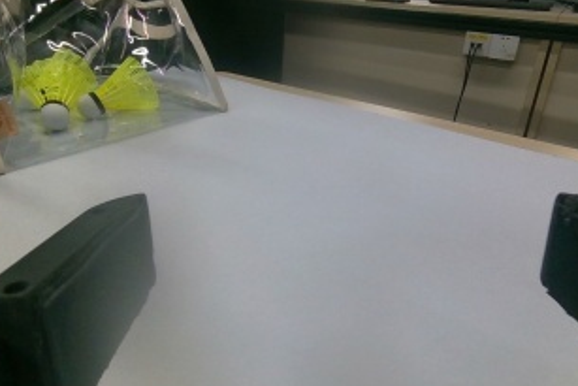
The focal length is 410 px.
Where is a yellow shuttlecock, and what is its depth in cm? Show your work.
Location: (59, 80)
Edge pixels: (33, 106), (88, 70)
Apparent span = √((88 − 33)² + (106 − 70)²) = 66 px
True span ≈ 6.3 cm
Distance from the camera = focal length × true span ÷ apparent span = 410 × 6.3 ÷ 66 = 39.1 cm
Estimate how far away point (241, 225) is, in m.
0.28
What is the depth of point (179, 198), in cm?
30.9
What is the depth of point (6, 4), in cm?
33.9
